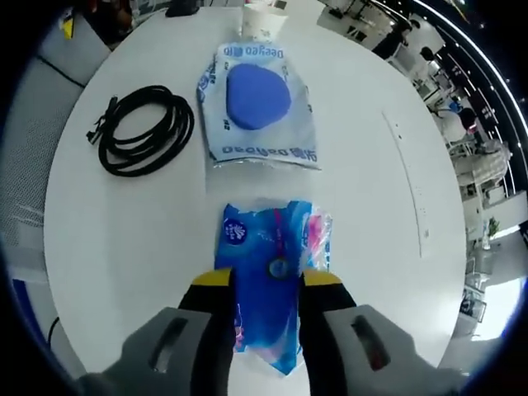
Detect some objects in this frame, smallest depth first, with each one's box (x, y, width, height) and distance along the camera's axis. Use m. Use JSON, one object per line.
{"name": "coiled black cable", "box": [87, 86, 108, 91], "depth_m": 0.132}
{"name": "white blue plastic bag", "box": [197, 43, 123, 126], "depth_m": 0.168}
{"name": "blue rounded object", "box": [226, 64, 65, 66], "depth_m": 0.172}

